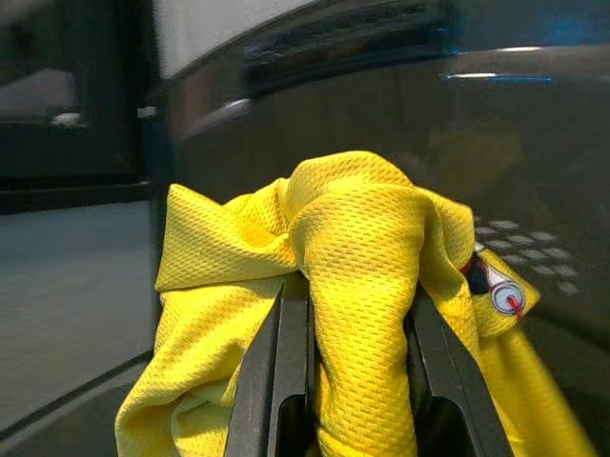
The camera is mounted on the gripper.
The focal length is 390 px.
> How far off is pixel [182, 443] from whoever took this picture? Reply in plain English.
Pixel [182, 443] appears at a camera distance of 11 cm.
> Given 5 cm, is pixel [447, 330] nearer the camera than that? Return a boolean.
false
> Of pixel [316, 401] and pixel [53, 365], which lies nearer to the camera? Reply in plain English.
Of pixel [316, 401] and pixel [53, 365], the camera is closer to pixel [316, 401].
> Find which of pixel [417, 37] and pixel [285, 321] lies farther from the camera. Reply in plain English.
Of the two, pixel [417, 37] and pixel [285, 321], the farther is pixel [417, 37].
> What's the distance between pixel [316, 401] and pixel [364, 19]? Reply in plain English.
Measured in 3D, the distance from pixel [316, 401] to pixel [364, 19] is 25 cm.
